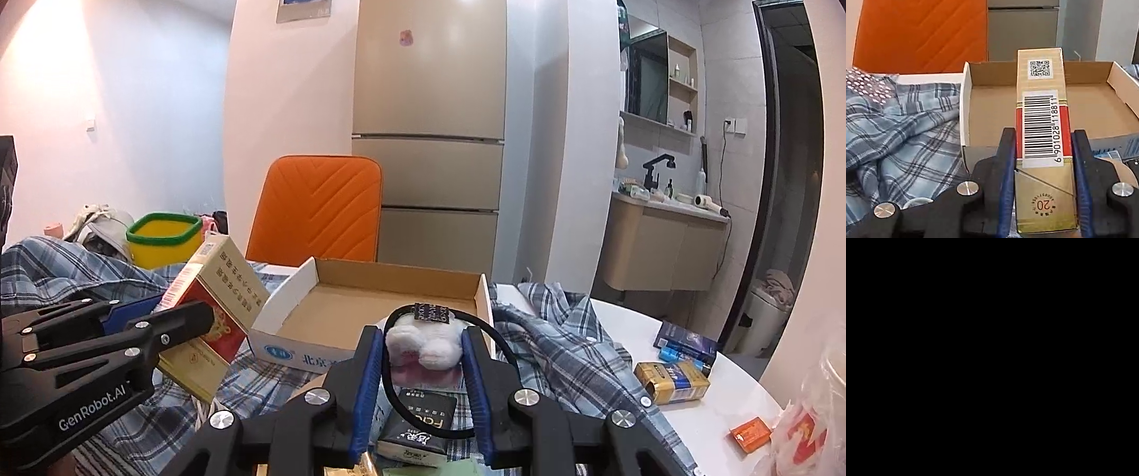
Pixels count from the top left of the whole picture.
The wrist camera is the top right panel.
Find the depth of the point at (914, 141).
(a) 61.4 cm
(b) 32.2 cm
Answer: b
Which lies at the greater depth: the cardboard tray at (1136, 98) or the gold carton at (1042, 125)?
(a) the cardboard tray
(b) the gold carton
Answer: a
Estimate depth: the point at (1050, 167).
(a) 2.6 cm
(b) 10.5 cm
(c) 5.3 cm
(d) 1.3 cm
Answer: b
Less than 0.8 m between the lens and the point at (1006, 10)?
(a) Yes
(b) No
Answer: b
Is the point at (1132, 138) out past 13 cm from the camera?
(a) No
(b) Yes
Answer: b
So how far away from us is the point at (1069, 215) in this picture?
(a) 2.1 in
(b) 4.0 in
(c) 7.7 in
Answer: b
